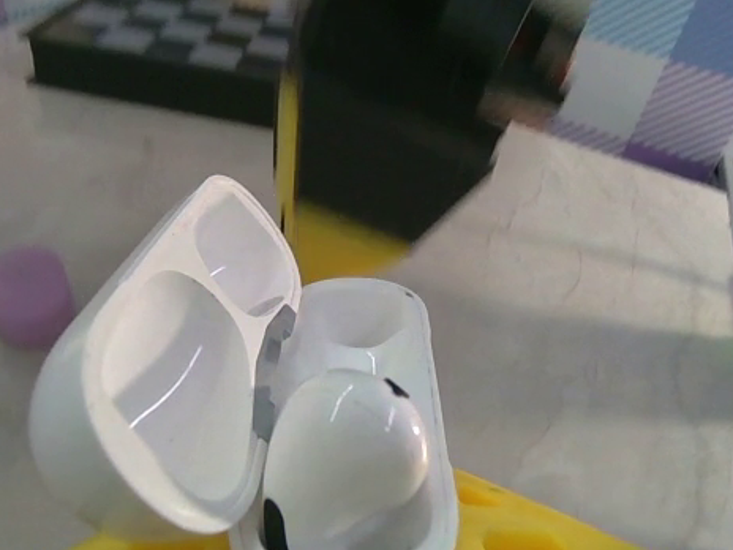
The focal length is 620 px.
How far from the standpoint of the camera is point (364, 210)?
0.166 metres

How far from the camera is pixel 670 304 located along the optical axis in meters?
0.437

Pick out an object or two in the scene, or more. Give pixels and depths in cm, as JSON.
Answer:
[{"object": "lid", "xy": [160, 383], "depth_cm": 5.7}, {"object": "white charging case", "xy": [342, 525], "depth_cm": 5.4}]

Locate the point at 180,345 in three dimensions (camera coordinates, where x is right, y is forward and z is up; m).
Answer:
(-0.019, 0.062, -0.007)

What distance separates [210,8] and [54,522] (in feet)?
1.709

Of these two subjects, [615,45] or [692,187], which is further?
[615,45]

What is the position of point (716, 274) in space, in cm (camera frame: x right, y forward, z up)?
(26.3, 47.5, 0.1)

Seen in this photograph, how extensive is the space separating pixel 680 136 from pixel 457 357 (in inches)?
17.34

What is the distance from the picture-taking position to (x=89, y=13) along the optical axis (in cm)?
55.6

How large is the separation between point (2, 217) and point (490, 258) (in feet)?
1.070

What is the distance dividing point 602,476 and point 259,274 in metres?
0.284

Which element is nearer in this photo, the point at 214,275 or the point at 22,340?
the point at 214,275

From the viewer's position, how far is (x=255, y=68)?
1.709ft

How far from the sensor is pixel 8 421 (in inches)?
11.00

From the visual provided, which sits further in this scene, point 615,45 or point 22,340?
point 615,45

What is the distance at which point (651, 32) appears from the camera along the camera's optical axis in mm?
608

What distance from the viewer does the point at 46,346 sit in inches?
12.37

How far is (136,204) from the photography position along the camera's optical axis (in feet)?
1.376
